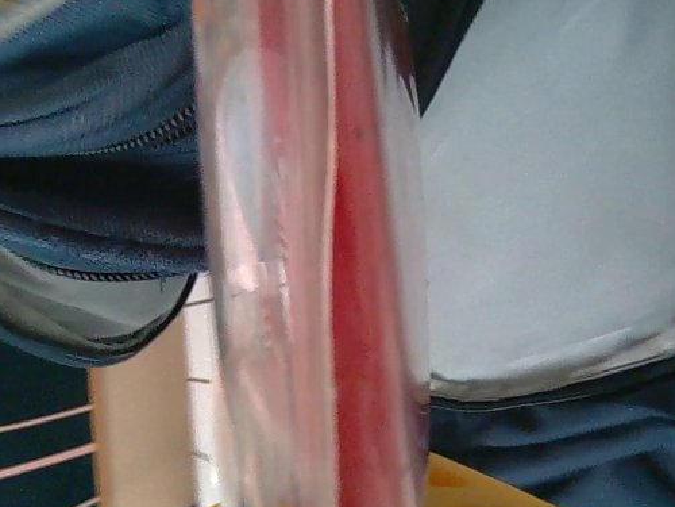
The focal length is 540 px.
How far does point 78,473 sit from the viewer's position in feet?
2.354

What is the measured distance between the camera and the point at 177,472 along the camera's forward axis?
781 mm

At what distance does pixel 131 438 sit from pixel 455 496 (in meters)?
0.784

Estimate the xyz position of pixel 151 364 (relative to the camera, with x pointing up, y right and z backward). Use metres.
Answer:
(-0.160, -0.268, -0.775)

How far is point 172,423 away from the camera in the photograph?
78.1 centimetres

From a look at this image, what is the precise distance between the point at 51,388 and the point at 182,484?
0.232 m

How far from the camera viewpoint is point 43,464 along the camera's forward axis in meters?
0.698

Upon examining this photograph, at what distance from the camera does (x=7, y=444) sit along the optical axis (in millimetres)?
681

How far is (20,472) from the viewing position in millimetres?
684

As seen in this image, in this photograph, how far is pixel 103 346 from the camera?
0.646ft

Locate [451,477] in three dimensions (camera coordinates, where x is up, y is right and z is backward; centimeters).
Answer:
(-3.4, 1.7, -7.7)

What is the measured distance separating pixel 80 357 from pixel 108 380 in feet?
2.027

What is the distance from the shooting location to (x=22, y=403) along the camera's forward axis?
69.7 centimetres

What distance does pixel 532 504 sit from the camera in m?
0.067

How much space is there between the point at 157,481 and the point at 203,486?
0.236 feet

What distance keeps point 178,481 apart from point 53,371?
0.239m

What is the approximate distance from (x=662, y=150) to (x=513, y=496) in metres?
0.184

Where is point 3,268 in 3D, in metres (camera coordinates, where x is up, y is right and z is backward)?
(-0.005, -0.099, -0.162)
